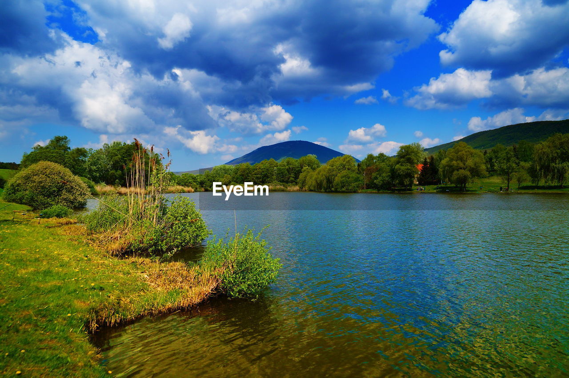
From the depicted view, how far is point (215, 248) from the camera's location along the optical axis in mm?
15352

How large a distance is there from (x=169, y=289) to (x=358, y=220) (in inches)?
1281

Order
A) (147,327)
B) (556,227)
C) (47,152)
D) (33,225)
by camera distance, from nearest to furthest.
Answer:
(147,327), (33,225), (556,227), (47,152)

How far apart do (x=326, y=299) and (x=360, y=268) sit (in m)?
5.96

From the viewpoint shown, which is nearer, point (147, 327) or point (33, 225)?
point (147, 327)

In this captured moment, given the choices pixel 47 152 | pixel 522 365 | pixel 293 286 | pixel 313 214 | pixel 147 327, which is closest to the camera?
pixel 522 365

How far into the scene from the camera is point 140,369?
8.59 metres

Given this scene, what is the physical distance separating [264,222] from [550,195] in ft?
266

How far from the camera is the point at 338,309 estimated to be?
43.7 ft

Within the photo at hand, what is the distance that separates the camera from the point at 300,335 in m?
11.0

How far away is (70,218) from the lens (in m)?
32.5

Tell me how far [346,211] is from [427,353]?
43393 millimetres

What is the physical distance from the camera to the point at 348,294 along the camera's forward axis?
15.1 metres

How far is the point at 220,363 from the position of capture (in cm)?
903

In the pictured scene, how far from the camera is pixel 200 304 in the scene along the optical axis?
13.4 m

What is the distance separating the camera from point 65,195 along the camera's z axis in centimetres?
4153

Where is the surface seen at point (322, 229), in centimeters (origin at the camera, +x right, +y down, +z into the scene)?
(457, 492, 3478)

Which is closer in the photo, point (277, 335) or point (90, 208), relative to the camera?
point (277, 335)

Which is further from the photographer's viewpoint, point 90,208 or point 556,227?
point 90,208

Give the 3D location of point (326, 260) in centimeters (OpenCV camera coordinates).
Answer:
(314, 537, 2159)

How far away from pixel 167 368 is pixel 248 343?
2.77m

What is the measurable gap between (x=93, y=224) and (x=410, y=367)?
79.6 feet

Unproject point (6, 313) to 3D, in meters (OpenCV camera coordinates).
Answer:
(-8.11, 3.64, 8.33)
